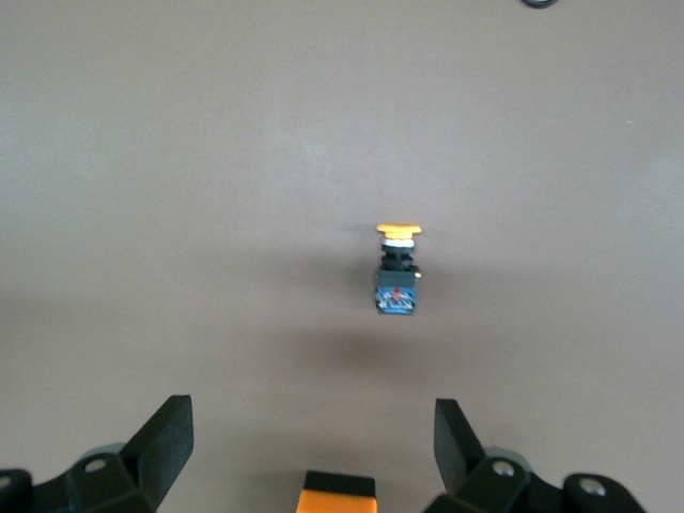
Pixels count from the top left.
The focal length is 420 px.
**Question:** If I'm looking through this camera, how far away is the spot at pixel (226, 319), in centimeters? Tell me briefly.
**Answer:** The spot at pixel (226, 319) appears at a camera distance of 40.7 centimeters.

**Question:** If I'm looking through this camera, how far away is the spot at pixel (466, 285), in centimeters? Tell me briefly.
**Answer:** The spot at pixel (466, 285) appears at a camera distance of 38.9 centimeters.

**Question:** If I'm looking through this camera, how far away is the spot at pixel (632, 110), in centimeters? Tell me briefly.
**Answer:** The spot at pixel (632, 110) appears at a camera distance of 36.1 centimeters.

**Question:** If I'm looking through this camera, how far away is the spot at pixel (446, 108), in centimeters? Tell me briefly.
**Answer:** The spot at pixel (446, 108) appears at a camera distance of 37.1 centimeters.

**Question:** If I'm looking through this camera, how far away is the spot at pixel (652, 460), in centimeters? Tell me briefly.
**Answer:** The spot at pixel (652, 460) appears at a camera distance of 39.7 centimeters.

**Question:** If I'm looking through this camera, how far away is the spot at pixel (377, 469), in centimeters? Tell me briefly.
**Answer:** The spot at pixel (377, 469) appears at a camera distance of 41.6 centimeters.

